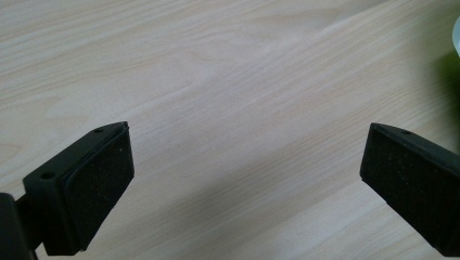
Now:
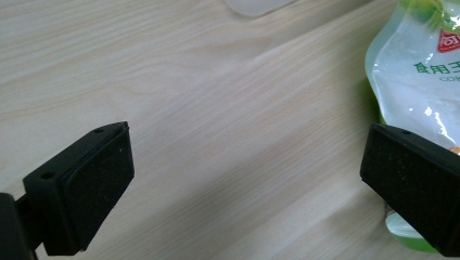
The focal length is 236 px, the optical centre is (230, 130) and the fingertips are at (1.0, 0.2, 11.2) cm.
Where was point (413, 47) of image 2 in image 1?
out of view
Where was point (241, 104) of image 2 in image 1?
[309, 75]
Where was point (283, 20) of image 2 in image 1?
out of view
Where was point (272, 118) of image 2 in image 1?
[341, 90]
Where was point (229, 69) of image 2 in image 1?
[296, 40]
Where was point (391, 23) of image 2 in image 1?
out of view
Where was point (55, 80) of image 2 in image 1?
[128, 44]
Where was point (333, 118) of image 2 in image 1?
[406, 94]
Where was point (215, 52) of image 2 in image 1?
[282, 22]
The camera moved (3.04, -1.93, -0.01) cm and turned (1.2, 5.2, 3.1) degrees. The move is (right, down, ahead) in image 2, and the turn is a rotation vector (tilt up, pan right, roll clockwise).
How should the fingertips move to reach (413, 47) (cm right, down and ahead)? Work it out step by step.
Same point in image 1: out of view, so can't triangulate
Estimated depth ≈ 16.8 cm
Right of the camera ≈ 13.2 cm
Down from the camera ≈ -6.0 cm
Offset = (right, down, depth) - fingertips = (13.2, -6.0, 16.8) - (1.0, 0.2, 11.2) = (12.2, -6.2, 5.6) cm
Between the fingers? no
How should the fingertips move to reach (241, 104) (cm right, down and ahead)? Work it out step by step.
Same point in image 1: (309, 75)
Lens distortion: small
With the camera's turn undone = (309, 75) rotated by (-1.2, -5.2, -3.1) degrees = (283, 78)
Disparity in x = 283 - 241 = 42 px
Pixels from centre = 283 - 230 = 53 px
Depth = (focal length × move right - pixels from centre × move ahead) / disparity = (236 × 3.04 - 53 × (-0.01)) / 42 = (717.44 - (-0.53)) / 42 = 717.97 / 42 = 17.1 cm
Right of the camera = (x - centre x) × depth / focal length = (241 - 230) × 17.1 / 236 = 0.8 cm
Down from the camera = (y - centre y) × depth / focal length = (104 - 130) × 17.1 / 236 = -1.9 cm
Offset = (right, down, depth) - fingertips = (0.8, -1.9, 17.1) - (1.0, 0.2, 11.2) = (-0.2, -2.1, 5.9) cm
Between the fingers? no
